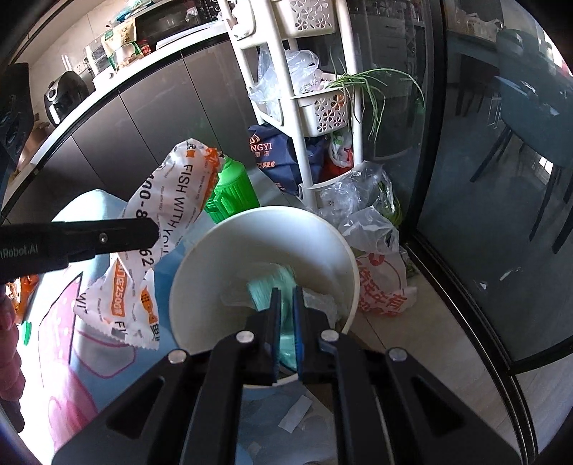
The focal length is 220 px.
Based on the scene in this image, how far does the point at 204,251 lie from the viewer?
25.7cm

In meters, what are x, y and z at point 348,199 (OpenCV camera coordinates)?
(0.170, -0.107, 0.582)

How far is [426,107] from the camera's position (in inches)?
13.44

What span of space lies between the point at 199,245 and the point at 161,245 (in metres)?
0.132

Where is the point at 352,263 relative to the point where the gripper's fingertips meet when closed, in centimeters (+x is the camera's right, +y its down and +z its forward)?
(5.7, -1.4, 5.9)

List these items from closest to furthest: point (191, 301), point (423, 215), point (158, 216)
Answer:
point (158, 216), point (191, 301), point (423, 215)

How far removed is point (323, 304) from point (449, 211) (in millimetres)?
605

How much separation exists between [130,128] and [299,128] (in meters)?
0.757

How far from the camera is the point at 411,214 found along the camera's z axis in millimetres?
609

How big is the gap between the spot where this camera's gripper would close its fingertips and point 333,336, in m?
0.056

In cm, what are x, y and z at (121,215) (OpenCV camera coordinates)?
(-9.8, -1.4, 10.3)

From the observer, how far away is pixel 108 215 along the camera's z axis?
0.185m

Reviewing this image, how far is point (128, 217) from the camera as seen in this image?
0.344 feet

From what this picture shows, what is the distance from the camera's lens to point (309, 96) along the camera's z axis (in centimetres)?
43.6

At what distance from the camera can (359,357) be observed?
0.208 ft

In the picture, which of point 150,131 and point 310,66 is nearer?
point 310,66

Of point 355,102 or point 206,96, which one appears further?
point 206,96

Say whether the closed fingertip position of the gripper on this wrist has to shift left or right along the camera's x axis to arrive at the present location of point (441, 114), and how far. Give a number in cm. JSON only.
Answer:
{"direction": "right", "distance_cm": 34.8}

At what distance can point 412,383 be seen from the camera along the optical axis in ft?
0.160

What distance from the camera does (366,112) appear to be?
1.714 feet

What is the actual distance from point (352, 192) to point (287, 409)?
0.632 metres

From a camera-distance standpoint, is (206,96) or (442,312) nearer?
(442,312)

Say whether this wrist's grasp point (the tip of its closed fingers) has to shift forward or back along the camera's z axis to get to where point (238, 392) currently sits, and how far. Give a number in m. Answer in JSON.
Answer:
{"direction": "back", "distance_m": 0.076}

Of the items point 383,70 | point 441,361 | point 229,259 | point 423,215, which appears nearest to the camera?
point 229,259

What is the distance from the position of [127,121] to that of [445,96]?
1.105 meters

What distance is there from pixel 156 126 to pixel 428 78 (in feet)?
3.231

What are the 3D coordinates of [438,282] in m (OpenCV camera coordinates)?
(0.494, 0.144, 0.577)
